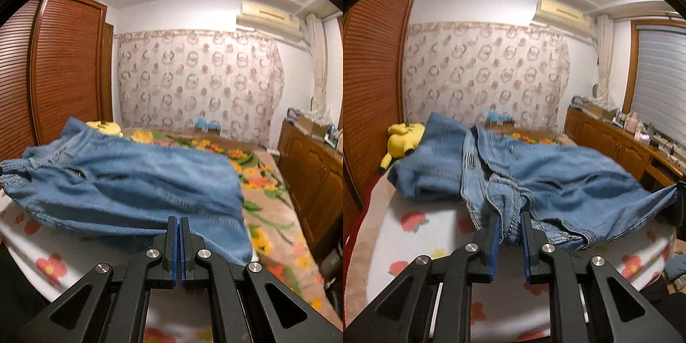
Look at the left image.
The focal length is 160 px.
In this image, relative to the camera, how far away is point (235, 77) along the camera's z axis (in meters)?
1.51

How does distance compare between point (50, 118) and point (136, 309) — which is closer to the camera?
point (136, 309)

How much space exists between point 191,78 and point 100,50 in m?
1.05

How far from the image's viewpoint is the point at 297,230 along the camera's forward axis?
1.766 feet

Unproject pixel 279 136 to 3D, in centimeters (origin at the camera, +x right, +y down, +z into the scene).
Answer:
(128.2, -44.2, 163.4)

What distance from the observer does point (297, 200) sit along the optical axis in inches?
42.74

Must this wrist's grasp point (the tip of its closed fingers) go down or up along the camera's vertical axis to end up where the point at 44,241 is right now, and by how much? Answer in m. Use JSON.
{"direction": "down", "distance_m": 0.107}

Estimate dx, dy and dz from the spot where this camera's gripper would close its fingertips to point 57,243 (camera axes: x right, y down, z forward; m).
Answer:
(-0.256, 0.106, 0.148)

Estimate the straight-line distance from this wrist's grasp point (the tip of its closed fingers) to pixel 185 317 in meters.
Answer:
0.21

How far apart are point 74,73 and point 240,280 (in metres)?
1.28

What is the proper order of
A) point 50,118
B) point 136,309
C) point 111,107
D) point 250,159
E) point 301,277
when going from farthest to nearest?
point 111,107, point 250,159, point 50,118, point 301,277, point 136,309

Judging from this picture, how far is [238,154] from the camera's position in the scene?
1.18 metres

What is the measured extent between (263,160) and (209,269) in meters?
1.29

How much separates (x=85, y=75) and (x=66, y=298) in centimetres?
134.0

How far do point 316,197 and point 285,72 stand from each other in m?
1.39

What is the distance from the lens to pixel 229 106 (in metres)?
1.70

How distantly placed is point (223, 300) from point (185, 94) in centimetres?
198.1

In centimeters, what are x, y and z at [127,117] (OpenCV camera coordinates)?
(-59.6, -74.3, 208.7)

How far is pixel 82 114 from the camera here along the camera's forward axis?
3.419ft

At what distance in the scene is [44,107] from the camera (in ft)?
2.30

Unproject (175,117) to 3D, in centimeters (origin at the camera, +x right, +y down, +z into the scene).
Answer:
(5.4, -66.1, 193.6)

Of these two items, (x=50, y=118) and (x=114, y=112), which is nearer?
(x=50, y=118)

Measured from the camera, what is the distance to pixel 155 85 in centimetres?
179.3

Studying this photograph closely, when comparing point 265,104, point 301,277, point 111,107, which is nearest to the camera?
point 301,277

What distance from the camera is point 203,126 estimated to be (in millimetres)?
1795

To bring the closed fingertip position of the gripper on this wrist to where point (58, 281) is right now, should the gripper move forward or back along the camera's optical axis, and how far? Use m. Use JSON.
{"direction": "forward", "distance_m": 0.080}

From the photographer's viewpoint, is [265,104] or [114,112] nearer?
[265,104]
